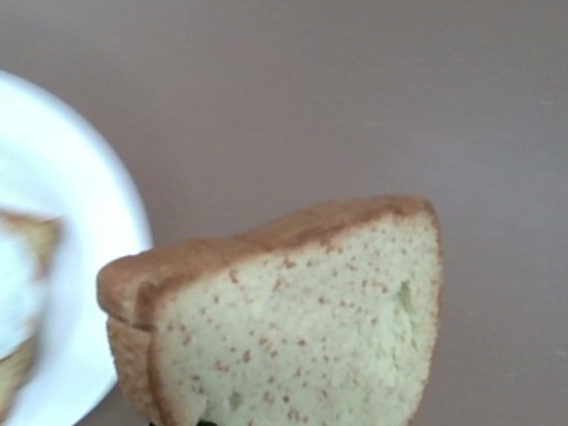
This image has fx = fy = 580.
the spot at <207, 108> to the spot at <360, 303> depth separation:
0.170m.
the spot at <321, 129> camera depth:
0.382m.
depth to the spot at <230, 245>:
0.157m.
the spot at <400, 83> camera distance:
0.397m.
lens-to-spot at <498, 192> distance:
0.432m.
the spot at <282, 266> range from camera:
0.160m.
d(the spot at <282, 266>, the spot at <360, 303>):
0.039m.
